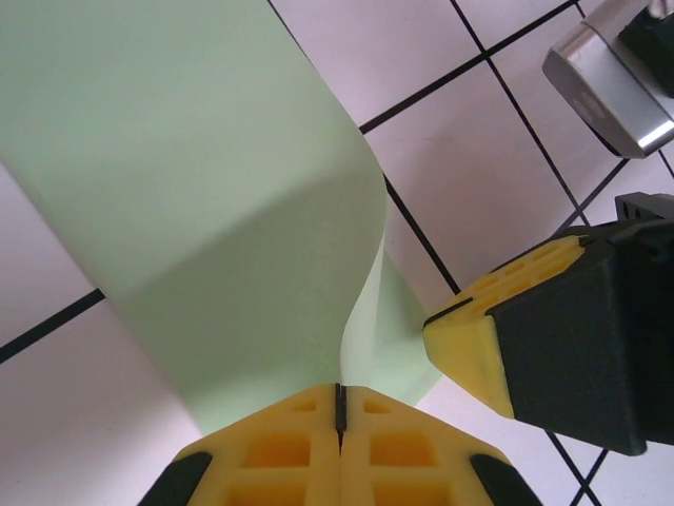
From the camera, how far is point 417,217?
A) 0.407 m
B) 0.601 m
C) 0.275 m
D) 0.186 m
D
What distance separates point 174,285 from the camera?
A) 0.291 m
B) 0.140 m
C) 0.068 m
B
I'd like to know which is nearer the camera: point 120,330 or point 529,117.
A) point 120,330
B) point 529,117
A
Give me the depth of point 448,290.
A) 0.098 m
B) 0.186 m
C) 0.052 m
B
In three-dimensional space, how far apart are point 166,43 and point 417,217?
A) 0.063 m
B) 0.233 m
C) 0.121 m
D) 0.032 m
C
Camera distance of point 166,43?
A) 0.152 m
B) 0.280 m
A
